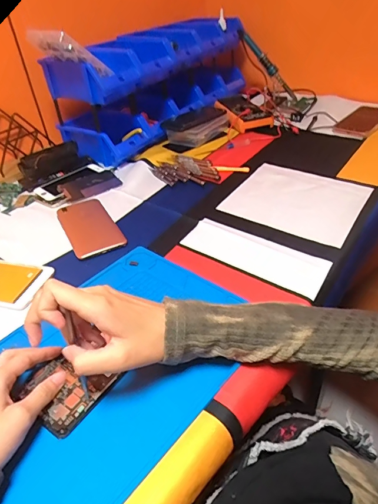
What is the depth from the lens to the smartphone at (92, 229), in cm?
57.9
